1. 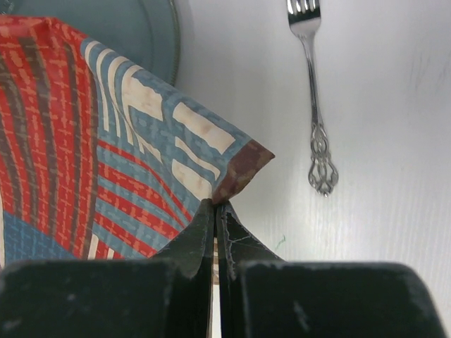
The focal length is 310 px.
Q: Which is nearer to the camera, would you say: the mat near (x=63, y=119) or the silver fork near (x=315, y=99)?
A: the mat
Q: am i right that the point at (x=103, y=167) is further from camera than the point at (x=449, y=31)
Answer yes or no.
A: no
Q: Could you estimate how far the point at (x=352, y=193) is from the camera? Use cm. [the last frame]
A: about 27 centimetres
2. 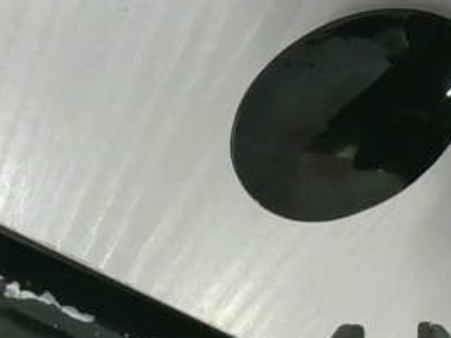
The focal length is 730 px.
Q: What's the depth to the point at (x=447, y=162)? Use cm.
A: about 17 centimetres
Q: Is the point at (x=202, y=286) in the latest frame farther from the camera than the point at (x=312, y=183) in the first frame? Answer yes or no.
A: no
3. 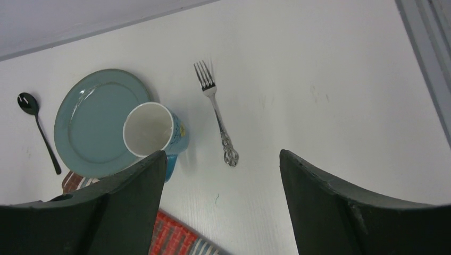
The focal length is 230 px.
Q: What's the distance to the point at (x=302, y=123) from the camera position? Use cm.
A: about 39 centimetres
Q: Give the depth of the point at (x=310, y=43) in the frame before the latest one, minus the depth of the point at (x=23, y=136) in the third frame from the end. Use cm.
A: -7 centimetres
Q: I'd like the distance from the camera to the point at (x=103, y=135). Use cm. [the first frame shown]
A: about 20 centimetres
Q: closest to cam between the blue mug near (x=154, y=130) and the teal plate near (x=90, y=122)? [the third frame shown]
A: the blue mug
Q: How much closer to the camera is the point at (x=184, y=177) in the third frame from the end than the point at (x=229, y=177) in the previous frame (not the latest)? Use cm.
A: 3 centimetres
